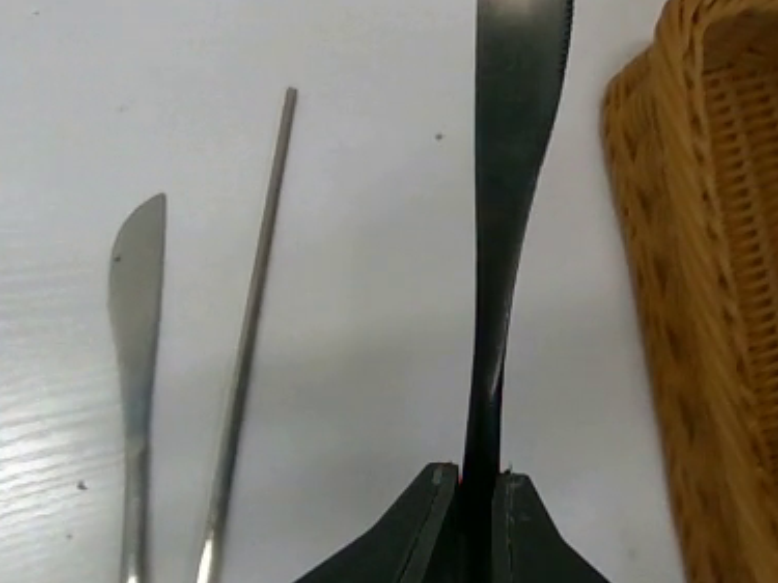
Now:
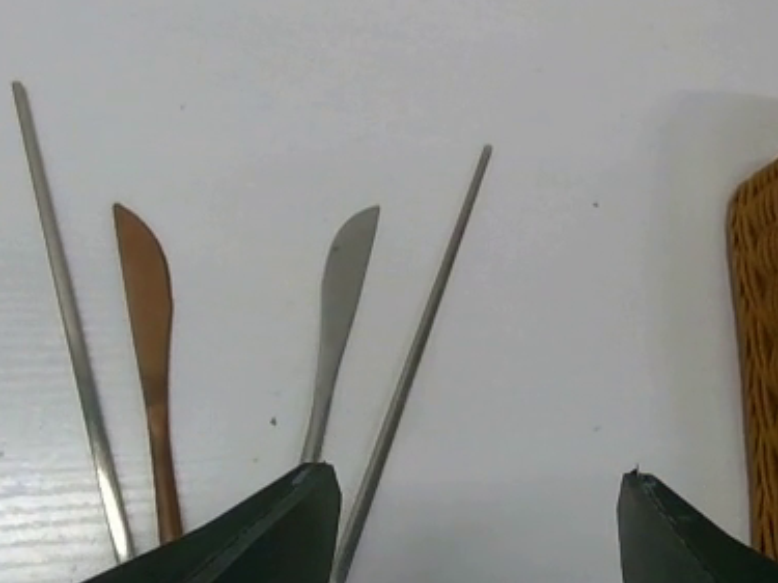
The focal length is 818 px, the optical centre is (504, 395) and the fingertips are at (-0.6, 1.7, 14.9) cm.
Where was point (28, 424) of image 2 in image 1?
out of view
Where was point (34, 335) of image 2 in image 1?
out of view
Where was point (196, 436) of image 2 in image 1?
out of view
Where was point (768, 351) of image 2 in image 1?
[662, 283]
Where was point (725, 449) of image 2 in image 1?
[626, 400]
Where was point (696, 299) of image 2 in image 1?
[574, 229]
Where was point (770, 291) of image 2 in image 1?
[656, 214]
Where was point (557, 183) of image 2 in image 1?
[386, 119]
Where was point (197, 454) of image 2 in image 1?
out of view
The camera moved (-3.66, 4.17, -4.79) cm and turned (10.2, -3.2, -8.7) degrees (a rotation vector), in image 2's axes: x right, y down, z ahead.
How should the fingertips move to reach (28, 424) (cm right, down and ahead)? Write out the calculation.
Match in image 1: out of view, so can't triangulate
Estimated depth ≈ 25.8 cm
Right of the camera ≈ -15.2 cm
Down from the camera ≈ 0.9 cm
Offset = (right, down, depth) - fingertips = (-15.2, 0.9, 25.8) - (-0.6, 1.7, 14.9) = (-14.6, -0.8, 10.9) cm
Would the fingertips close on that exact spot? no
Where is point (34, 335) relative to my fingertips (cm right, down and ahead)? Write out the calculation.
Match in image 1: out of view, so can't triangulate
Estimated depth ≈ 26.3 cm
Right of the camera ≈ -15.3 cm
Down from the camera ≈ -2.0 cm
Offset = (right, down, depth) - fingertips = (-15.3, -2.0, 26.3) - (-0.6, 1.7, 14.9) = (-14.7, -3.7, 11.4) cm
Would the fingertips close on that exact spot? no
